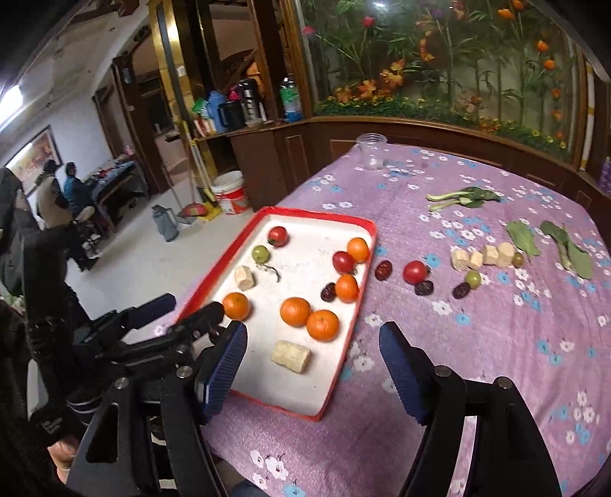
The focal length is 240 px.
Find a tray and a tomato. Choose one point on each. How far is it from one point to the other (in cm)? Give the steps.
Tray: pixel (304, 264), depth ≈ 34.6 cm
Tomato: pixel (414, 273), depth ≈ 28.6 cm
Gap across the image ≈ 14.6 cm
Depth gap = 34.6 - 28.6 = 6.0 cm
Straight-line distance = √(gap across the image² + depth gap²) = √(14.6² + 6.0²) = 15.8 cm
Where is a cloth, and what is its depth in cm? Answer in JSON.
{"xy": [503, 320], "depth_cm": 22.7}
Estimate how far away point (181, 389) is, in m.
0.063
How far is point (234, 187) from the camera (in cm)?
183.1
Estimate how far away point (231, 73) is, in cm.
150.5
